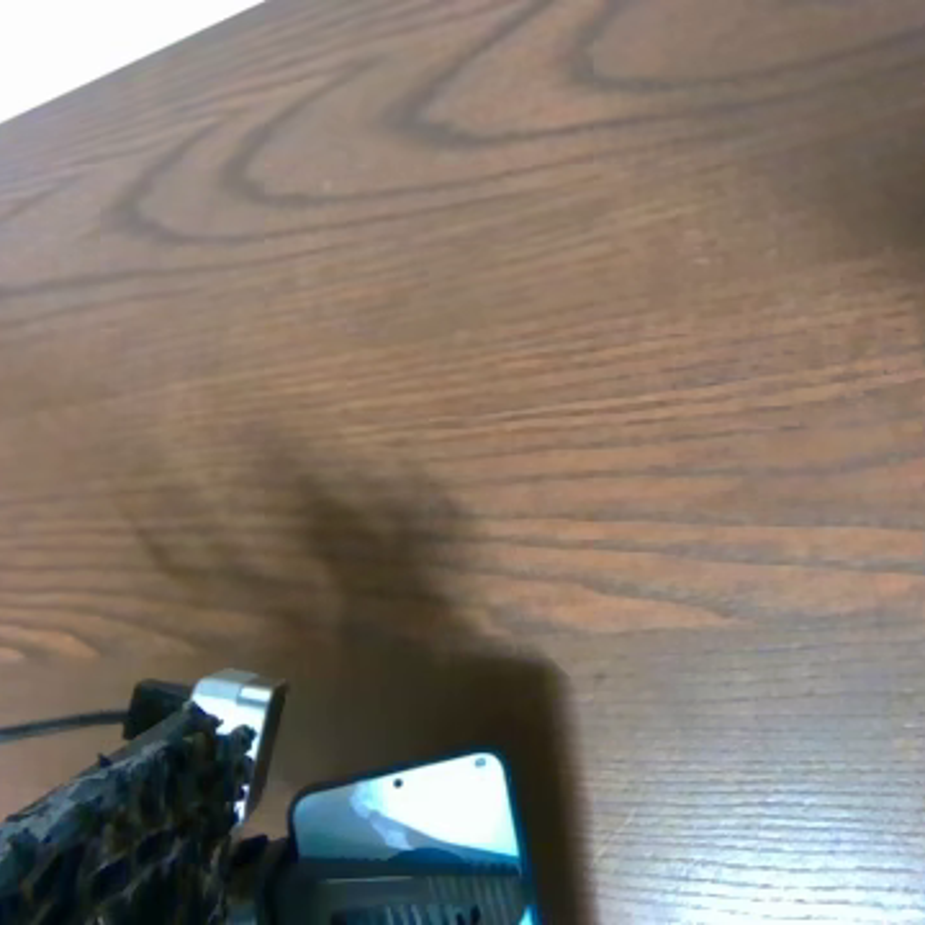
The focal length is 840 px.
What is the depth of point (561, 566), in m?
0.34
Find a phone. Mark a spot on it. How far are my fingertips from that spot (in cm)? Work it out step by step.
Where the fingertips would meet: at (583, 764), depth ≈ 9.5 cm
Phone: at (407, 838), depth ≈ 28.6 cm
Forward = object depth - fingertip depth = 28.6 - 9.5 = 19.1 cm
Right of the fingertips ≈ -6.1 cm
Down from the fingertips ≈ 9.6 cm
Straight-line distance = √(forward² + right² + down²) = √(19.1² + (-6.1)² + 9.6²) = 22.2 cm
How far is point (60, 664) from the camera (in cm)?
44.8
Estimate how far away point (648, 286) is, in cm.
33.8
